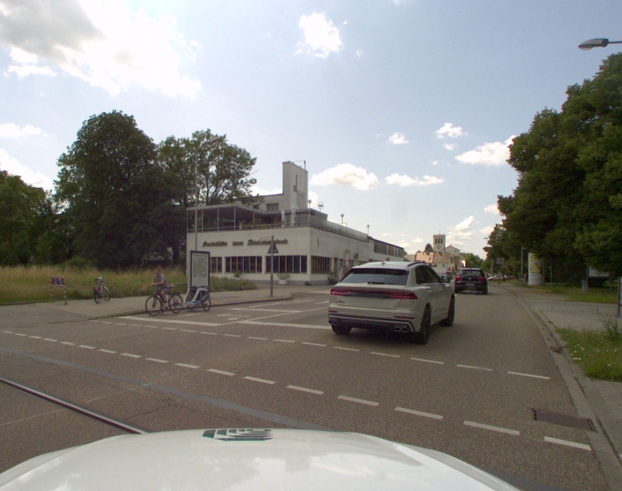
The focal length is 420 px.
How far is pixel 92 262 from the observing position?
45.1m

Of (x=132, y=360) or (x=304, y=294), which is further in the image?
(x=304, y=294)

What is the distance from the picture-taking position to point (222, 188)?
57.6 metres

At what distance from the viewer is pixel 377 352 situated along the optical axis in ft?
26.0

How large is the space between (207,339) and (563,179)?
2884 cm

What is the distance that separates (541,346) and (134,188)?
38.4m

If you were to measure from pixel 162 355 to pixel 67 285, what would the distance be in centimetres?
1482

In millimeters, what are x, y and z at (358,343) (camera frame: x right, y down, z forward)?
(867, 1972, 8720)

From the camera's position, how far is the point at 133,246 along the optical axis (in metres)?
37.9

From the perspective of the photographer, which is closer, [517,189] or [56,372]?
[56,372]

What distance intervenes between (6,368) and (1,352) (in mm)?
1592

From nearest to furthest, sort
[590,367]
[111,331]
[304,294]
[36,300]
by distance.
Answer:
[590,367]
[111,331]
[36,300]
[304,294]

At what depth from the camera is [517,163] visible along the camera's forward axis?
3261 cm

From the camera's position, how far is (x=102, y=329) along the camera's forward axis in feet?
33.2

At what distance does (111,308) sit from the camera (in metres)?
14.8

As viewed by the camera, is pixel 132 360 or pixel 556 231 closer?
pixel 132 360

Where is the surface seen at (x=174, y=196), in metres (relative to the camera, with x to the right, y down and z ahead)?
(-14.24, -5.04, 41.40)

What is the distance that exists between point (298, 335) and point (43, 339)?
5.75 meters

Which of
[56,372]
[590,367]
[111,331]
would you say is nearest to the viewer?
[56,372]

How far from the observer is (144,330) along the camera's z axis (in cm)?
1008

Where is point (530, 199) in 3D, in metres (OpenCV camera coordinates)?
(13.95, -2.91, 31.20)

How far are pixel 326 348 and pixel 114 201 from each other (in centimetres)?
3874

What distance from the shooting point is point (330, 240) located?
135ft
